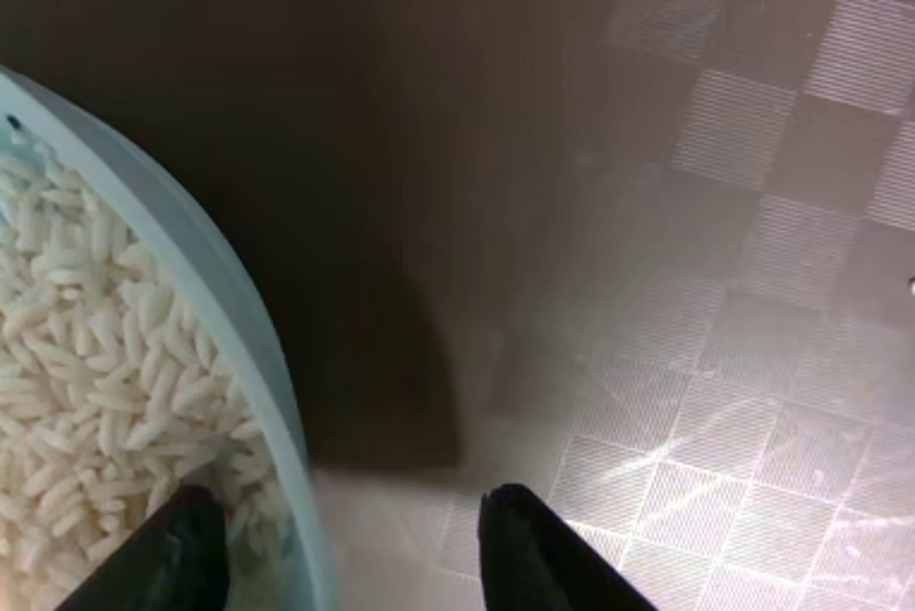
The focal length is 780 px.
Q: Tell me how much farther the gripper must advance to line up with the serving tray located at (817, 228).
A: 1.8 centimetres
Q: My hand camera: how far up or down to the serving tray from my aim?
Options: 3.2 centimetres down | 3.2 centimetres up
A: 3.2 centimetres up
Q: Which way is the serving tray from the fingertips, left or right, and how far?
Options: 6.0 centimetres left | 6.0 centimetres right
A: 6.0 centimetres right
